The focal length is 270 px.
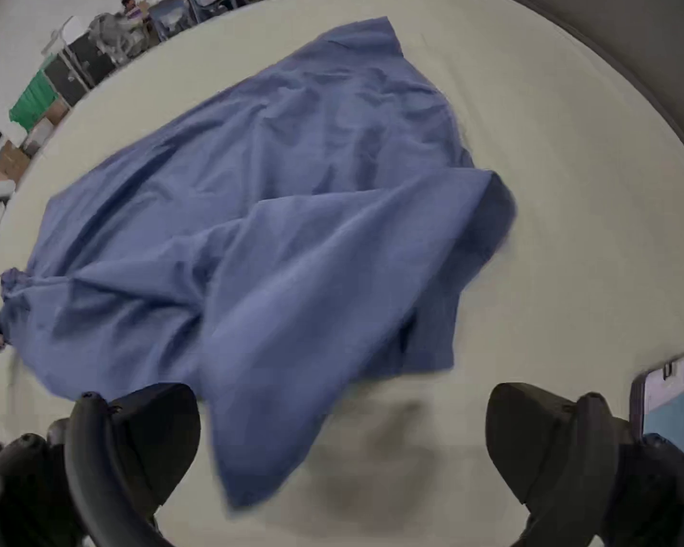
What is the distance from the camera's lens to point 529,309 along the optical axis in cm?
13.2

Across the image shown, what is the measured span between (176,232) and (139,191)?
111 millimetres

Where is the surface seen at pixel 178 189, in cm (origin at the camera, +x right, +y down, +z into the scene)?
(-15.5, -7.8, 22.0)

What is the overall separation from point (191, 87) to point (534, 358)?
21.49 inches

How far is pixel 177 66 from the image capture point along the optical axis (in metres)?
0.433

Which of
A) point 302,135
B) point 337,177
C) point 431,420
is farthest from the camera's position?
point 302,135

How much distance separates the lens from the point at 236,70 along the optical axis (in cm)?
32.5

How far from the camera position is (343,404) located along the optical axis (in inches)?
5.32

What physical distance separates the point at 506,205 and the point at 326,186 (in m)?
0.126

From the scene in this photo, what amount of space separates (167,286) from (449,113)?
0.261 meters

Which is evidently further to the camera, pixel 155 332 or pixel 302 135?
pixel 302 135

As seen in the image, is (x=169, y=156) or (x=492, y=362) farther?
(x=169, y=156)

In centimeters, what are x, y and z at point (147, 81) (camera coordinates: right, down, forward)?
(-49.2, -47.5, 45.4)

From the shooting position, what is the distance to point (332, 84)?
0.247 meters

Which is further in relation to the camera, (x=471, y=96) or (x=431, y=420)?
(x=471, y=96)

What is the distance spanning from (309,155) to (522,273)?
17.5cm

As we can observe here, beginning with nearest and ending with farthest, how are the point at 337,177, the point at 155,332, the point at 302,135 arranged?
the point at 155,332, the point at 337,177, the point at 302,135

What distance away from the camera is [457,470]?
0.107 meters

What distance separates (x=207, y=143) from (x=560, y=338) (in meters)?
0.338

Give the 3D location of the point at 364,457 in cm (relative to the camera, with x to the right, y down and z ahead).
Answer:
(1.1, 9.6, 12.2)

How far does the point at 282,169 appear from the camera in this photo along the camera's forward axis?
7.94 inches

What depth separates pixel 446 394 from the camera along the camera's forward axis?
0.124m

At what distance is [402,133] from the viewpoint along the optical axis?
0.199 meters
